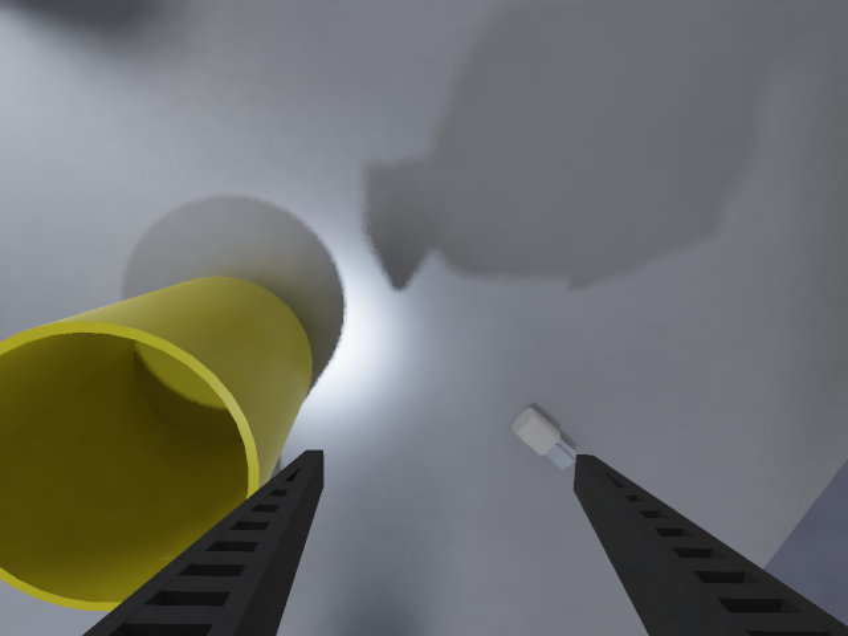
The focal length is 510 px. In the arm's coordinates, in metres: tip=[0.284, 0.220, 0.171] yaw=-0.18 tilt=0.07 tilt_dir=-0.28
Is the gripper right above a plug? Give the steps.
Plug: pixel (543, 437)
Spot straight below the gripper: (416, 347)
Gap right in the image ≈ 0.066 m
Gap up in the image ≈ -0.045 m
Image right, in the arm's axes = (cos(yaw), sin(yaw)) = (cos(-0.18), sin(-0.18)) = (0.984, -0.179)
Image up, in the arm's axes = (-sin(yaw), cos(yaw)) = (0.179, 0.984)
Move = gap right × image right + gap up × image up = 0.066 × (0.984, -0.179) + (-0.045) × (0.179, 0.984) = (0.057, -0.056) m
New position = tip + move = (0.284, 0.220) + (0.057, -0.056) = (0.341, 0.164) m
Length of the move = √(0.057² + (-0.056)²) = 0.080 m
Lined up (within 0.02 m)? 0.080 ≥ 0.02, so no
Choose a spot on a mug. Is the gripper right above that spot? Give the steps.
Mug: pixel (139, 432)
Spot straight below the gripper: (416, 347)
Gap right in the image ≈ -0.128 m
Gap up in the image ≈ -0.034 m
Image right, in the arm's axes = (cos(yaw), sin(yaw)) = (cos(-0.18), sin(-0.18)) = (0.984, -0.179)
Image up, in the arm's axes = (-sin(yaw), cos(yaw)) = (0.179, 0.984)
Move = gap right × image right + gap up × image up = -0.128 × (0.984, -0.179) + (-0.034) × (0.179, 0.984) = (-0.132, -0.011) m
New position = tip + move = (0.284, 0.220) + (-0.132, -0.011) = (0.152, 0.209) m
Length of the move = √((-0.132)² + (-0.011)²) = 0.132 m
Lined up (within 0.02 m)? 0.132 ≥ 0.02, so no
